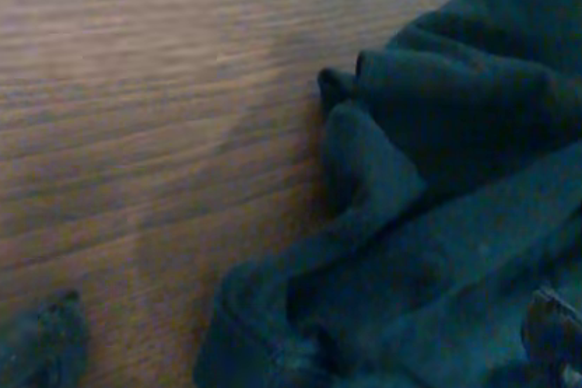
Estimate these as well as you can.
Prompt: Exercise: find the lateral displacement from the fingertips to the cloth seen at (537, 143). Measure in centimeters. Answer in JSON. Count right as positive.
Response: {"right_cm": 7.6}

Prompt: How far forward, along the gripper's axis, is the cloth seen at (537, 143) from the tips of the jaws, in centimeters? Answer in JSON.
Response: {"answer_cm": 6.4}

